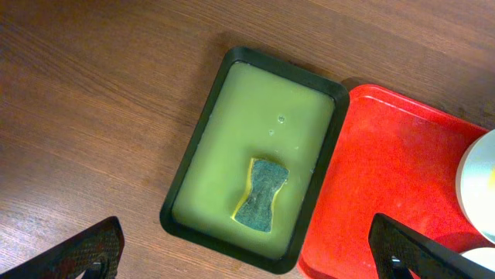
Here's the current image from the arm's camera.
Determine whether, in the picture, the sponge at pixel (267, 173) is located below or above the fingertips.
above
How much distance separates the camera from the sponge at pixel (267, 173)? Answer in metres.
0.352
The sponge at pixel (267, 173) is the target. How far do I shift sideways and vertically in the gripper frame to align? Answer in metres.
right: 0.027 and down: 0.125
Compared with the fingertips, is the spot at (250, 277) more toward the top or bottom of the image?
bottom
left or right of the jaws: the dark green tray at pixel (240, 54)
left
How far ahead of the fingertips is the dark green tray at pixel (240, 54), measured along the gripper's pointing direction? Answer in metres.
0.313
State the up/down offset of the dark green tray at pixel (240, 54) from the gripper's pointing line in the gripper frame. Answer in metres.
up: 0.023
